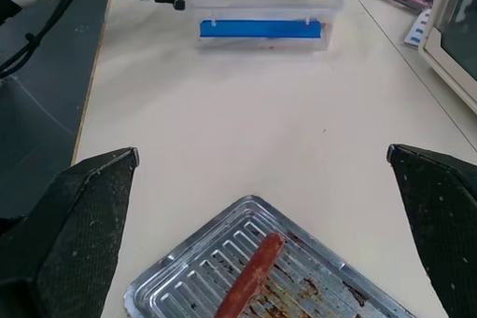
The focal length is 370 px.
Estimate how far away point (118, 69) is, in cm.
45.3
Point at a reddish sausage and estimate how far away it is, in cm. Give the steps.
Position in the image: (248, 283)
Edges: (233, 283), (253, 297)
Span in pixels = sqrt((253 - 233)^2 + (297 - 283)^2) = 24 px
Physical span ≈ 1.6 cm
Depth = focal length * physical span / span in pixels = 370 * 1.6 / 24 = 24.7 cm
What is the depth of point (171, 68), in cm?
45.5
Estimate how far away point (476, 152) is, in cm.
36.3
